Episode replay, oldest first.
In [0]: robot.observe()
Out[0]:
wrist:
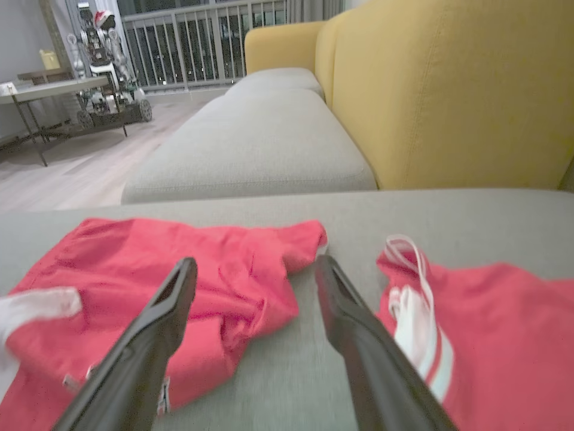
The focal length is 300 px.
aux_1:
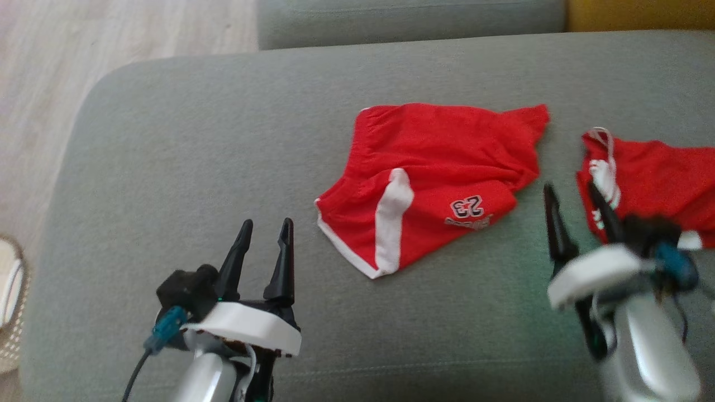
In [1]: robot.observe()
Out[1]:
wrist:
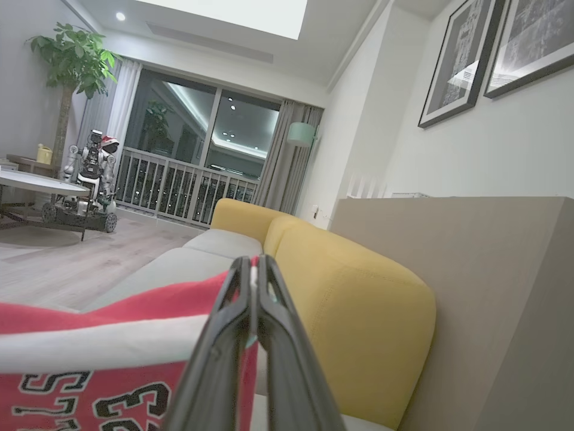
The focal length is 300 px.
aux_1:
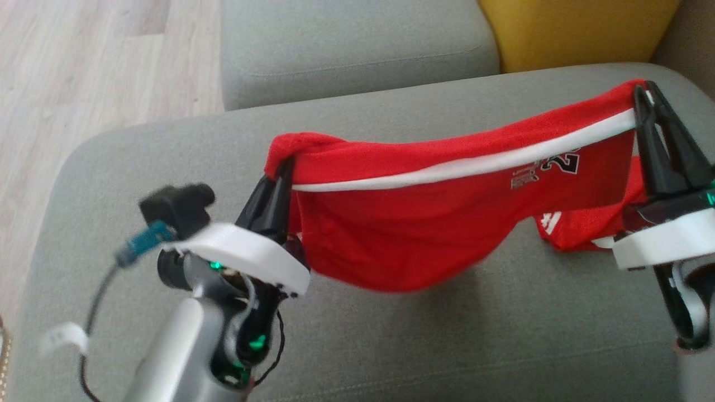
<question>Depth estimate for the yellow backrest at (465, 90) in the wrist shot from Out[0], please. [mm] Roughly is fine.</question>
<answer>~507 millimeters</answer>
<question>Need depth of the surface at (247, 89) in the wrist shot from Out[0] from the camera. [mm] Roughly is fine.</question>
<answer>~1554 millimeters</answer>
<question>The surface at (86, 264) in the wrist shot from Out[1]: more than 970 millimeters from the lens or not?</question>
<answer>Yes</answer>
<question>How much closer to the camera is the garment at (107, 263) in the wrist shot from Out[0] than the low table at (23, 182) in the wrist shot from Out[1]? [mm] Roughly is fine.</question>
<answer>1539 millimeters</answer>
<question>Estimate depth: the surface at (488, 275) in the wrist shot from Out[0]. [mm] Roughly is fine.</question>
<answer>~226 millimeters</answer>
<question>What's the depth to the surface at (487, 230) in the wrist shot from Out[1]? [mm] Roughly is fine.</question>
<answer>~703 millimeters</answer>
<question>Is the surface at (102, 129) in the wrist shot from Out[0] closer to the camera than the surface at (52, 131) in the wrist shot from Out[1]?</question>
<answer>Yes</answer>
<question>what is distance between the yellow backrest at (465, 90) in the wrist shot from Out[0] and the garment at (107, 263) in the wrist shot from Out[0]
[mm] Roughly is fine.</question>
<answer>~566 millimeters</answer>
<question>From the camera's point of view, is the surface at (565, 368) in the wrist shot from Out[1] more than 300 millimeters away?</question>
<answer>Yes</answer>
